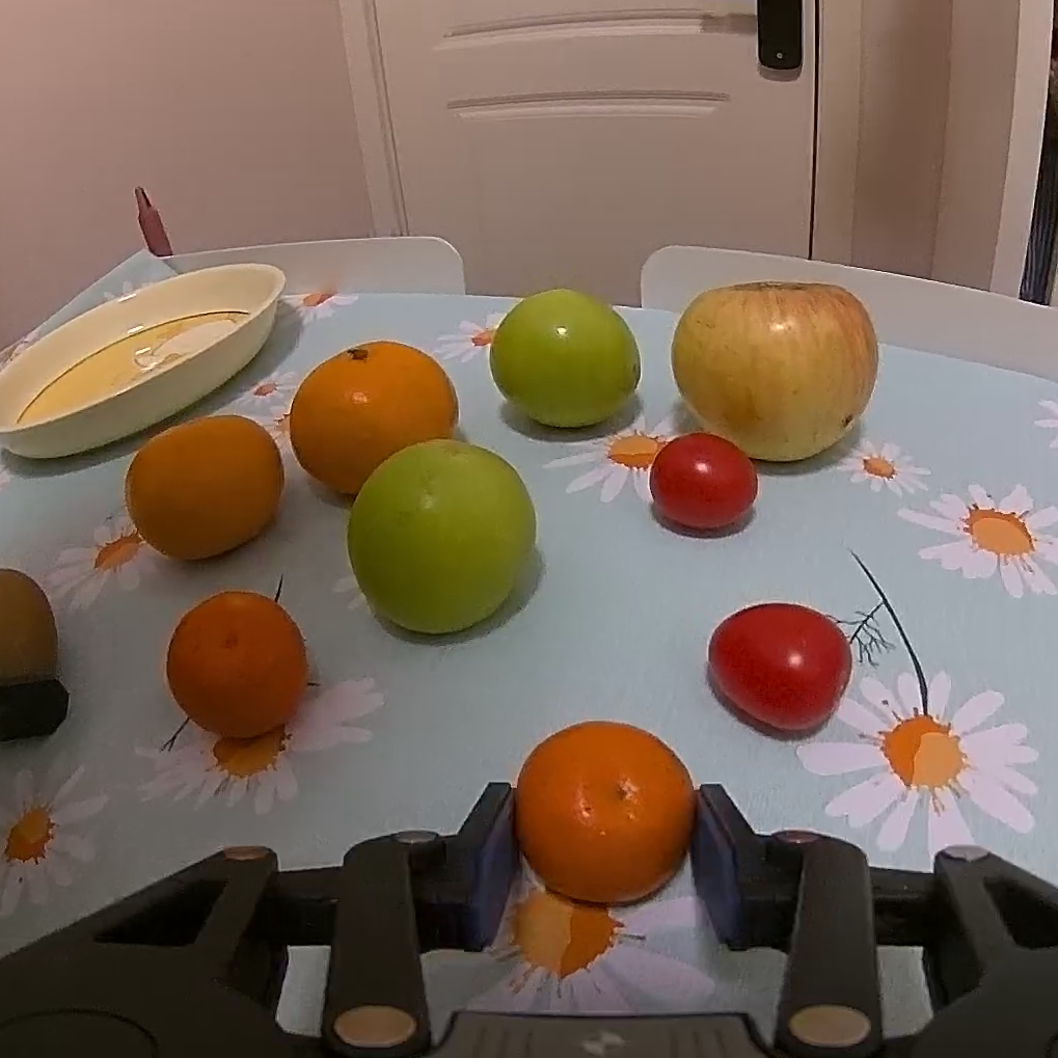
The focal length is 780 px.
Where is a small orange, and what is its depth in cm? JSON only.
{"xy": [602, 797], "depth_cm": 13.1}
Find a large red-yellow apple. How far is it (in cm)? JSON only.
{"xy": [776, 361], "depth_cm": 23.5}
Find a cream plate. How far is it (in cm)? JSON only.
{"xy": [159, 348], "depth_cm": 40.7}
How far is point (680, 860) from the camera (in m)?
0.137
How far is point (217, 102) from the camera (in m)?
0.888
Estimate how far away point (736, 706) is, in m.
0.196
